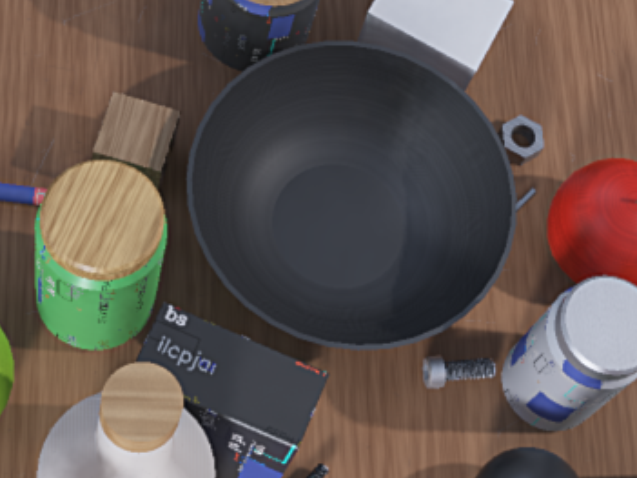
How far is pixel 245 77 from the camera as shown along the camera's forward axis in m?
0.899

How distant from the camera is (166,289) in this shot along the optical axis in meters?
0.905

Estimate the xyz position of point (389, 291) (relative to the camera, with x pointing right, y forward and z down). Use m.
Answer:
(0.042, 0.920, 0.031)

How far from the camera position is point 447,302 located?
89.3 centimetres

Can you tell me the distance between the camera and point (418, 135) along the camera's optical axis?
943mm

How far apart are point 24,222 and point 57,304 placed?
9.6 cm

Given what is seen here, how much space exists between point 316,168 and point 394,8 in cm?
10.8

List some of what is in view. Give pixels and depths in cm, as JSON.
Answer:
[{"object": "box", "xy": [236, 404], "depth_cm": 69.7}, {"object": "nut", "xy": [529, 133], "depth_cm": 97.4}]

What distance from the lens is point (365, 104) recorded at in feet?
3.094

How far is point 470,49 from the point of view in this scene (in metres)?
0.936

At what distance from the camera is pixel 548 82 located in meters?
0.999

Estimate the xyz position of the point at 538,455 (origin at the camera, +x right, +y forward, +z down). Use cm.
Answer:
(12.0, 84.5, 11.8)

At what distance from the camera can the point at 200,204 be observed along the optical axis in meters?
0.879
